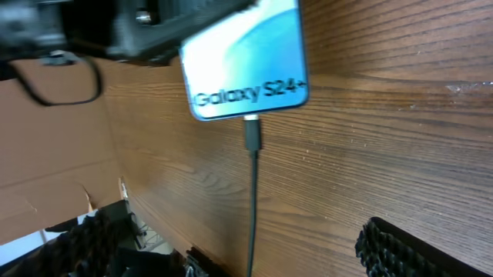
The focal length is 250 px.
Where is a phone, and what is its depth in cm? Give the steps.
Location: (243, 60)
Opposite edges: (183, 67), (303, 50)
Apparent size = sqrt((303 - 183)^2 + (67 - 50)^2) = 121 px
True size: about 7.4 cm
Depth = focal length * true size / apparent size = 250 * 7.4 / 121 = 15.3 cm
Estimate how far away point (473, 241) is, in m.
0.20
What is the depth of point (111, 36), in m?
0.14
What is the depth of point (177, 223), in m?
0.59
